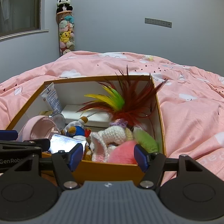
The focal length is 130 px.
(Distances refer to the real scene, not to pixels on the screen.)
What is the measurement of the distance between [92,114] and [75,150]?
224 millimetres

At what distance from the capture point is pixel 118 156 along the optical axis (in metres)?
0.176

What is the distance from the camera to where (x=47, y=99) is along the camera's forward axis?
30.6 cm

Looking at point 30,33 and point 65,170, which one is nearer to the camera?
point 65,170

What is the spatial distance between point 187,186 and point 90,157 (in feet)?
0.581

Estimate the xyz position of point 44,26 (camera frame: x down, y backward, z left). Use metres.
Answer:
(-1.332, -1.482, 1.030)

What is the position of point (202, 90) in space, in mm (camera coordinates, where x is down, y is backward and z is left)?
(-129, -608, -521)

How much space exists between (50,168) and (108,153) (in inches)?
5.00

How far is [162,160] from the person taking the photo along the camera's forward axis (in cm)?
8.2

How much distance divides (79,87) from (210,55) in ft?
7.598

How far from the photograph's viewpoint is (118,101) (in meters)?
0.271

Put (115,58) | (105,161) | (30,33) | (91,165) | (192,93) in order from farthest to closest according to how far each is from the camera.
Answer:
(30,33) → (115,58) → (192,93) → (105,161) → (91,165)

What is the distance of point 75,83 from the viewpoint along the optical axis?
0.323 m

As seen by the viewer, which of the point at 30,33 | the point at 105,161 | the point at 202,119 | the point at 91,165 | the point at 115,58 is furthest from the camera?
the point at 30,33

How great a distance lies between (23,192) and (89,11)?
7.875ft

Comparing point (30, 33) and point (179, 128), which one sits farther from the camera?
point (30, 33)

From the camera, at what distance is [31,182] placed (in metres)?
0.050

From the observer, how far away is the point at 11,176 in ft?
0.158

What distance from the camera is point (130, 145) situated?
0.188 m

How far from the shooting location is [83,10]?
1.670 metres

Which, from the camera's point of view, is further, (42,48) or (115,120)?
(42,48)

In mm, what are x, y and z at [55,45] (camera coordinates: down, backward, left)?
(-1154, -1865, 968)
